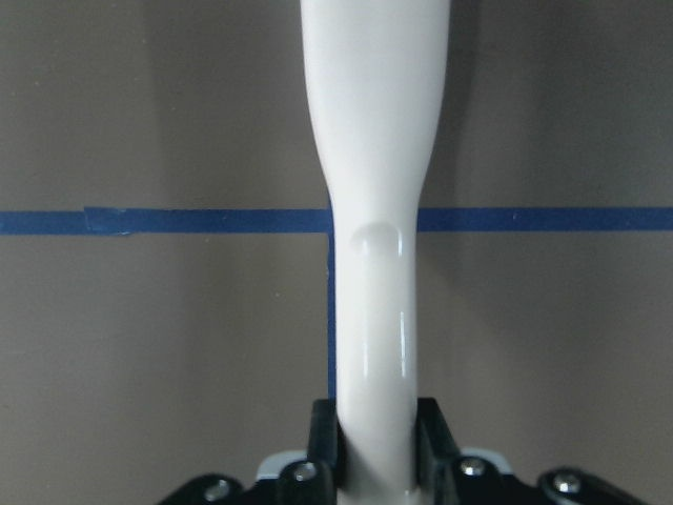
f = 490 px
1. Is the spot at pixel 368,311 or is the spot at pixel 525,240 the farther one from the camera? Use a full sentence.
Between the spot at pixel 368,311 and the spot at pixel 525,240, the more distant from the lens is the spot at pixel 525,240.
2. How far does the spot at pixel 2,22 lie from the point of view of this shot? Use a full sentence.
The camera sees the spot at pixel 2,22 at a depth of 17.1 cm.
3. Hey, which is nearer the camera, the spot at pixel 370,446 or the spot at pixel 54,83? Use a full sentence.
Between the spot at pixel 370,446 and the spot at pixel 54,83, the lens is nearest to the spot at pixel 370,446.
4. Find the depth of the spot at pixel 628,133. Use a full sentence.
The camera is separated from the spot at pixel 628,133 by 18.7 cm.
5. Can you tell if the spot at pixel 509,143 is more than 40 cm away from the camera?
No
